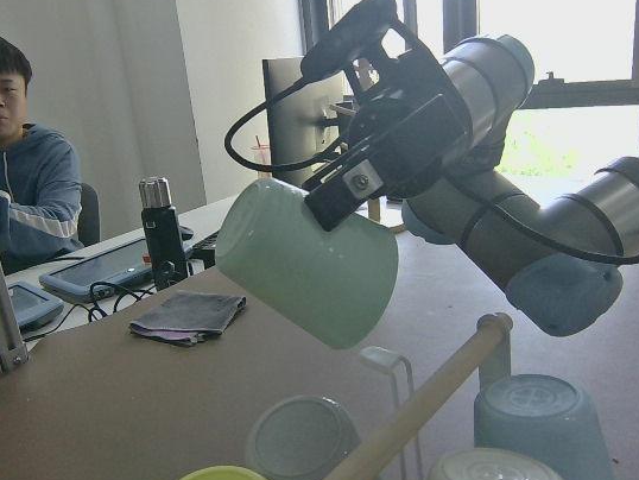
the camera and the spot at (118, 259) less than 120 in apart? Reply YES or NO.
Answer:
YES
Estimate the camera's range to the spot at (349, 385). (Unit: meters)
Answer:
approx. 0.588 m
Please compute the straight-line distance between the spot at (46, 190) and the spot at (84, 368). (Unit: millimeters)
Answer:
approx. 1003 mm
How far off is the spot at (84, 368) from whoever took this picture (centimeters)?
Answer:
approx. 66.9 cm
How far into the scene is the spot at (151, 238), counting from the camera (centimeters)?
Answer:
approx. 108.6 cm
